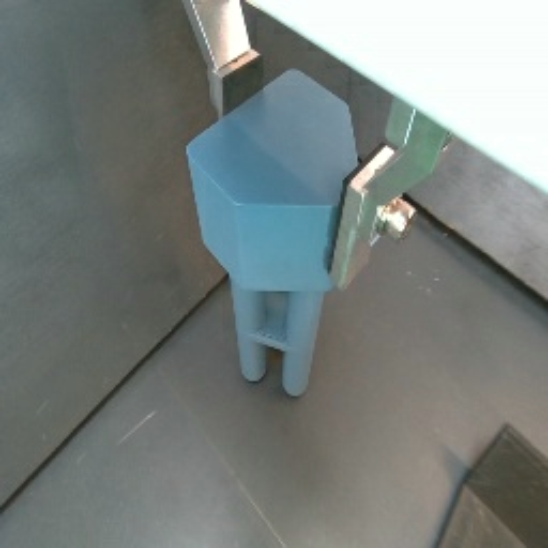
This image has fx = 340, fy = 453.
Comparing the spot at x=486, y=290 and the spot at x=133, y=373, the smaller distance from the camera belongs to the spot at x=133, y=373.
Measured point to point, the spot at x=133, y=373 and the spot at x=356, y=322 are 17.9 cm apart.
From the lens, the spot at x=309, y=439 is about 23.6 cm away.
Given the spot at x=364, y=311 and the spot at x=86, y=262, the farther one from the lens is the spot at x=364, y=311.
The straight-line distance between the spot at x=86, y=262 and the spot at x=486, y=290 is 32.4 cm.
